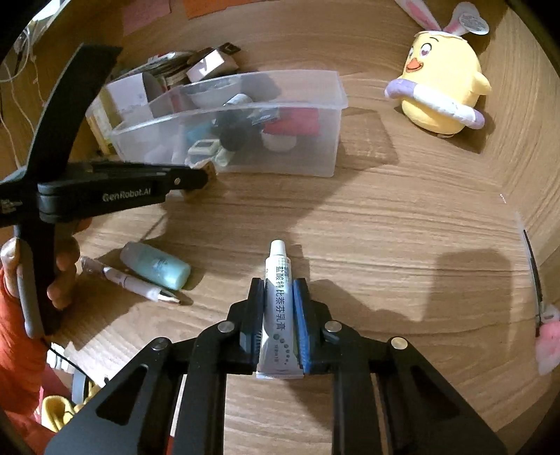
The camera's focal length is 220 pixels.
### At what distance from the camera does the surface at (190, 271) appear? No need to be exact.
15 cm

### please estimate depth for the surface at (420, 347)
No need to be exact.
10 cm

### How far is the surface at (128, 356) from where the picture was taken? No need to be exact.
11 cm

